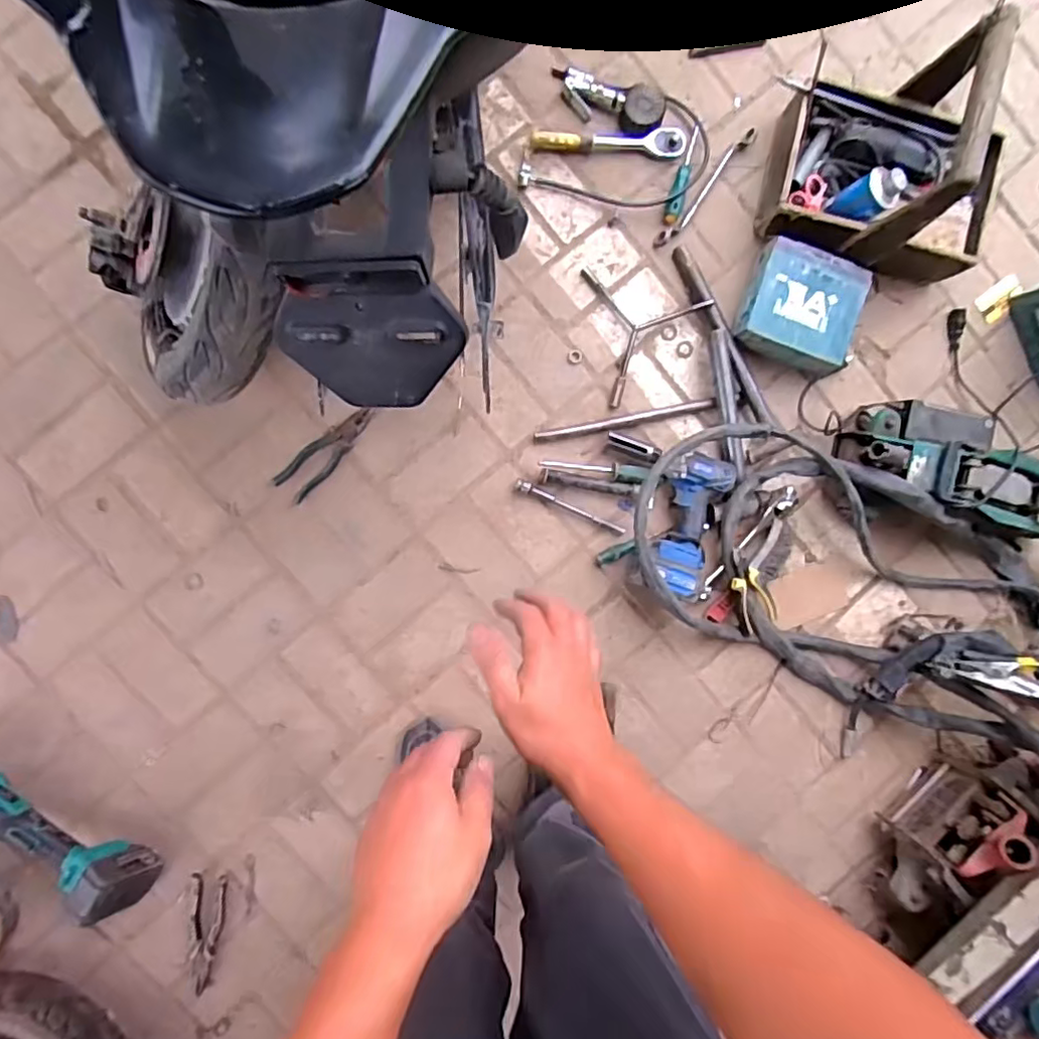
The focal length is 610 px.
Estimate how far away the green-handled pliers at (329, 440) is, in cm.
96.6
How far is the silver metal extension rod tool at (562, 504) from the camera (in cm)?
101.8
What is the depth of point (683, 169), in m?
1.000
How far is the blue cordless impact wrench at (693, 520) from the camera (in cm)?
100.3
